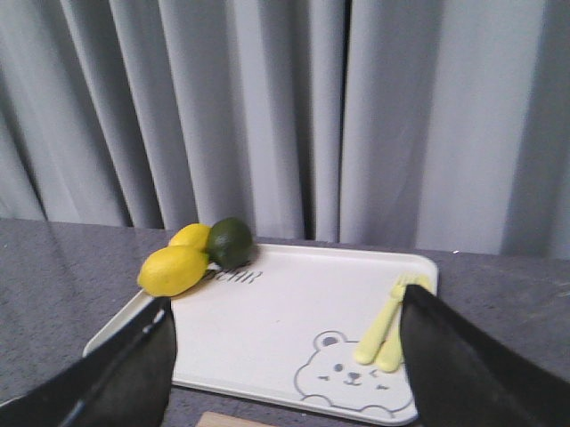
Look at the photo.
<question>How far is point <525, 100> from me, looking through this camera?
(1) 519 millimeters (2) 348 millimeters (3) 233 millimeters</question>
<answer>1</answer>
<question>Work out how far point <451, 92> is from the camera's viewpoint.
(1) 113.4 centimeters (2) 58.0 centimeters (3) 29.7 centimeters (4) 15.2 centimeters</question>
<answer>2</answer>
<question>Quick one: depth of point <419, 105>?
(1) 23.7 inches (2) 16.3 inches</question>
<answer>1</answer>
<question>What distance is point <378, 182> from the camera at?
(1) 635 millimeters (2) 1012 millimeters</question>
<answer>1</answer>
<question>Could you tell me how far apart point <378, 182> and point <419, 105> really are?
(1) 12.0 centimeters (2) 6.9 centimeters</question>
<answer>1</answer>
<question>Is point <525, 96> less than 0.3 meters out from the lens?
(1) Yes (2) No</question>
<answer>2</answer>
